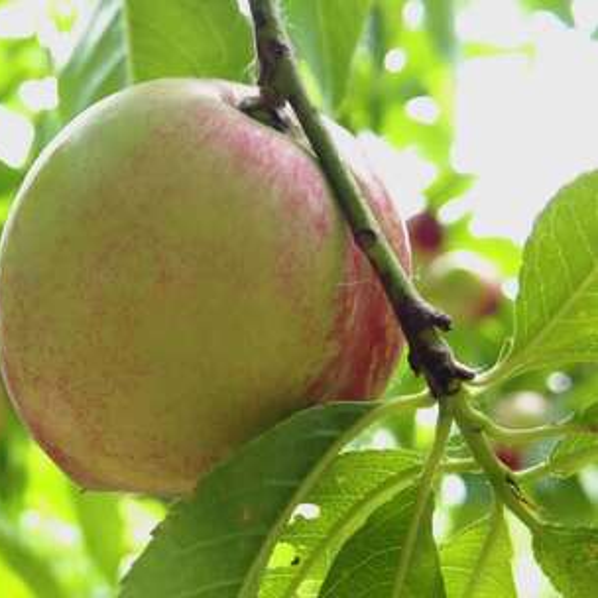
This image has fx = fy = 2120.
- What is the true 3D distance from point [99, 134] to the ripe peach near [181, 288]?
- I get 3 cm.
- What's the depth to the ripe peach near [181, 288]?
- Roughly 35 cm.
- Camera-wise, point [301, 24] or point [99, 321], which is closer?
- Going with point [99, 321].
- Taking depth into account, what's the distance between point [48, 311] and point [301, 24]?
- Best guess: 9 cm.
